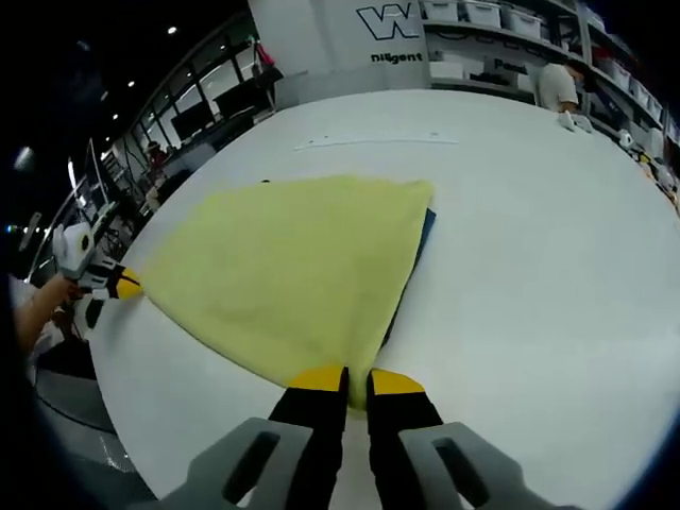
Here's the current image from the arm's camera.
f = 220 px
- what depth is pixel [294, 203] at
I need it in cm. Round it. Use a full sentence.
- Along the camera's viewing axis, pixel [294, 203] is 23 cm out.
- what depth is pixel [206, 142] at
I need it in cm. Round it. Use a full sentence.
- Along the camera's viewing axis, pixel [206, 142] is 149 cm out.
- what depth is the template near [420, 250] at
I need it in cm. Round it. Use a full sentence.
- Along the camera's viewing axis, the template near [420, 250] is 17 cm out.
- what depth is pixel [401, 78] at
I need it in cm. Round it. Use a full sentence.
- Along the camera's viewing axis, pixel [401, 78] is 169 cm out.
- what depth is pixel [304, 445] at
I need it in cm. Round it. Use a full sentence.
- Along the camera's viewing axis, pixel [304, 445] is 5 cm out.
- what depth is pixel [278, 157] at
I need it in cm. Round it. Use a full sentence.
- Along the camera's viewing axis, pixel [278, 157] is 38 cm out.
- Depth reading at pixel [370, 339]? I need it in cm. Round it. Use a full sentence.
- Relative to the camera, pixel [370, 339] sits at a depth of 12 cm.
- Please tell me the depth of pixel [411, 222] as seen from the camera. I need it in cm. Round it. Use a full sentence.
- The range from the camera to pixel [411, 222] is 17 cm.
